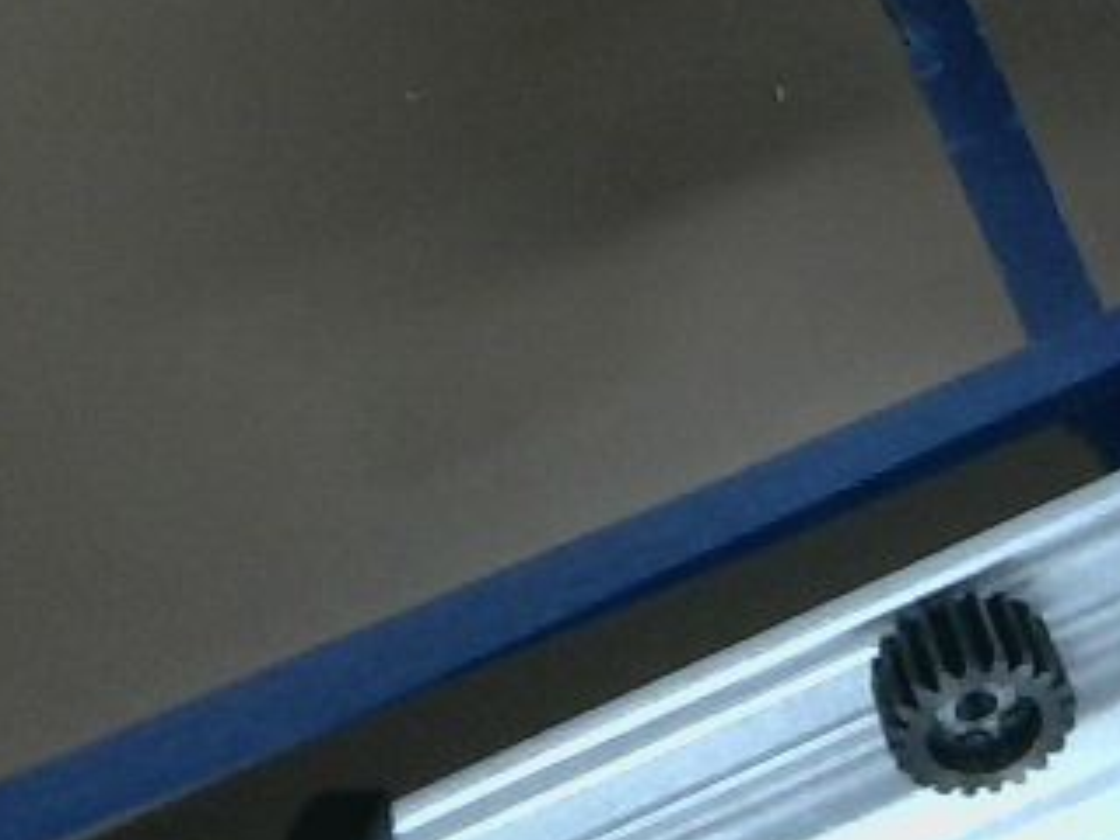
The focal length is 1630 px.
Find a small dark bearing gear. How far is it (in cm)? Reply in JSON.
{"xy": [971, 680], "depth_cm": 18.4}
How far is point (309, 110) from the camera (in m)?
0.208
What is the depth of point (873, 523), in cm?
20.2
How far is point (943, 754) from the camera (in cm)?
18.7
